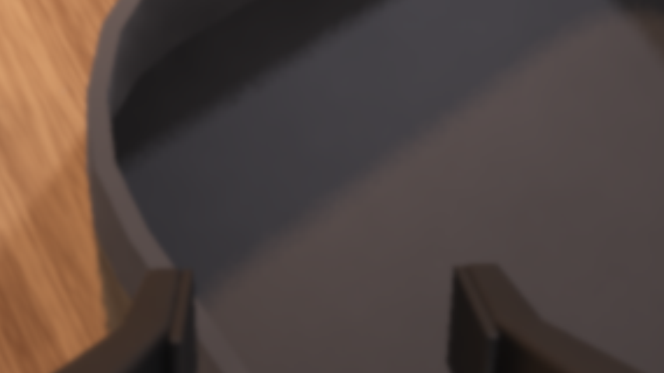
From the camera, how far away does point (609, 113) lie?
32.1cm

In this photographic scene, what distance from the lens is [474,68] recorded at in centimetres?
30.9

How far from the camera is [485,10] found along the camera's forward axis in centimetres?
31.8

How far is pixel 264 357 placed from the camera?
0.259 meters
